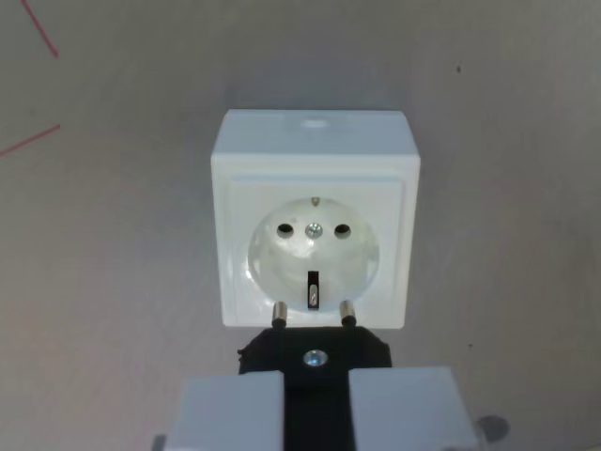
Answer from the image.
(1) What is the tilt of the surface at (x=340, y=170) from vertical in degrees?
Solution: 61°.
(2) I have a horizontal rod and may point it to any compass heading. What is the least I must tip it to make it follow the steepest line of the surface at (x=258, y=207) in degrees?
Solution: 2°.
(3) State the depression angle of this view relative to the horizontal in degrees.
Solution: 64°.
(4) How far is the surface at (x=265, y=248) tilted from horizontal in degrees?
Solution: 67°.
